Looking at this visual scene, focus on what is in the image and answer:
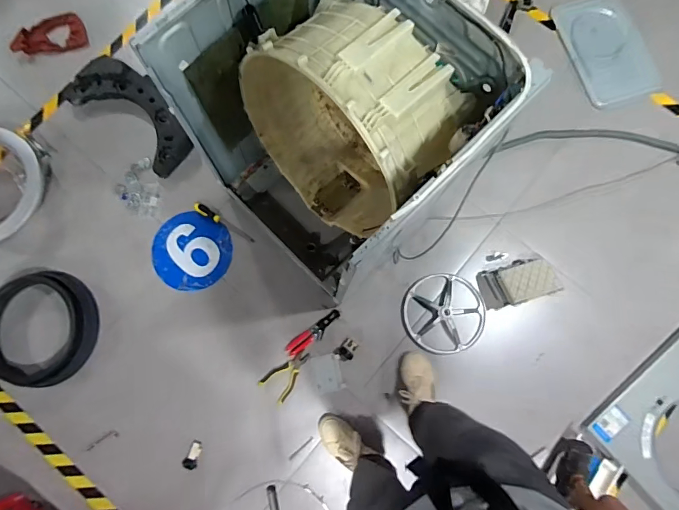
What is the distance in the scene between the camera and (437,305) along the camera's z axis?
1.434 meters

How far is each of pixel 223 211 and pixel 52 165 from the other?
631 millimetres

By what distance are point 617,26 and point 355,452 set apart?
177.1 cm

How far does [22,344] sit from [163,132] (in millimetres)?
859

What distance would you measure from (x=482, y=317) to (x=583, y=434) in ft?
1.474

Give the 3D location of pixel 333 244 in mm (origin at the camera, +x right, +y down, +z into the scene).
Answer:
(-22, -36, 1442)

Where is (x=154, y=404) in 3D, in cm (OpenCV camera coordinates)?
(-61.5, 49.7, 136.6)

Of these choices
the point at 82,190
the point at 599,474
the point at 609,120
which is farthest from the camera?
the point at 609,120

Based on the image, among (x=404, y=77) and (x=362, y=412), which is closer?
(x=404, y=77)

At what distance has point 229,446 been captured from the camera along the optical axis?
136.3cm

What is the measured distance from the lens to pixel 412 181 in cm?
90.1

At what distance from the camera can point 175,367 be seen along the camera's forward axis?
4.580 feet

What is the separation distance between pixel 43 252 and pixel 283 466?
109.5 centimetres

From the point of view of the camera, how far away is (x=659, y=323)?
1.448m

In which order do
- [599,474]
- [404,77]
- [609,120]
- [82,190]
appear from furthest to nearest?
[609,120] → [82,190] → [599,474] → [404,77]

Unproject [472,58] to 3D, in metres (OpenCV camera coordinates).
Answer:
(0.269, -0.400, 0.874)

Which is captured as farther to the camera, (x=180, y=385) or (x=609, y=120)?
(x=609, y=120)

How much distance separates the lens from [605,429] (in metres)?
1.330

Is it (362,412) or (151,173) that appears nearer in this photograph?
(362,412)

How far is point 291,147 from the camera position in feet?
4.130

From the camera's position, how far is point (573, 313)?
1416mm

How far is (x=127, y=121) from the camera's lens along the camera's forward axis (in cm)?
148.9

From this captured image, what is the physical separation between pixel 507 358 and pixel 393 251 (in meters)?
0.533
